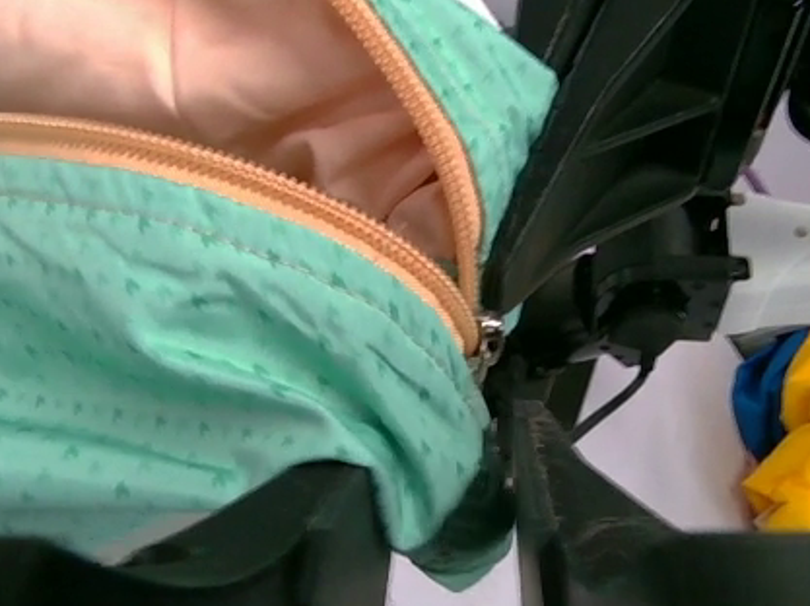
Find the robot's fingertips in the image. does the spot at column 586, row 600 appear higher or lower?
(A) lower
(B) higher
A
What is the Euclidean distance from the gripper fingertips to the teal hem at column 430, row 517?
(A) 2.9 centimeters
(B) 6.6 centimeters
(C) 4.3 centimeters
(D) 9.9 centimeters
A
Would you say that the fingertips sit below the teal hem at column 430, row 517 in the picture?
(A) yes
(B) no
B
